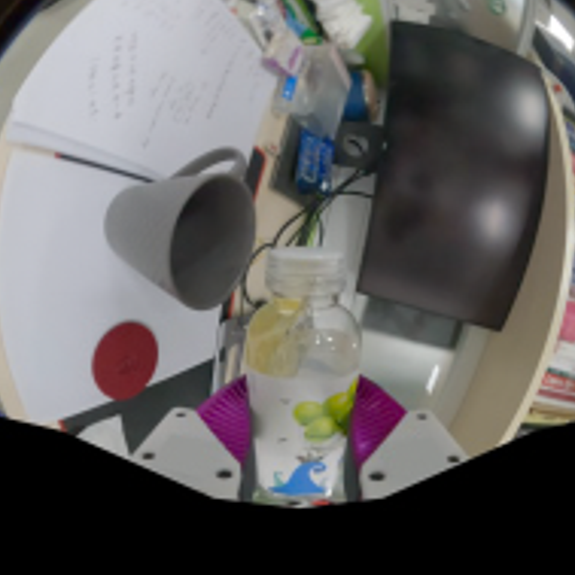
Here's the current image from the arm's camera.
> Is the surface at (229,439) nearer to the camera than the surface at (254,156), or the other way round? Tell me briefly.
The closer one is the surface at (229,439).
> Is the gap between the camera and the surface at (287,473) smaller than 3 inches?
Nope.
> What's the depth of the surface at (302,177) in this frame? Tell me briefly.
Around 16.0 inches.
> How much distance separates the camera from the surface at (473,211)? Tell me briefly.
13.7 inches or so.
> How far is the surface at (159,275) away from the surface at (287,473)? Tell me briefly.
Somewhere around 5.0 inches.
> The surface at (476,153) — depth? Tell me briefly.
The camera is 12.1 inches from the surface at (476,153).
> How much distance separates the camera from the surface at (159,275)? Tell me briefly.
It's about 4.9 inches away.
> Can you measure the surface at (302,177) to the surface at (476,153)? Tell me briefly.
It's about 11.9 inches.
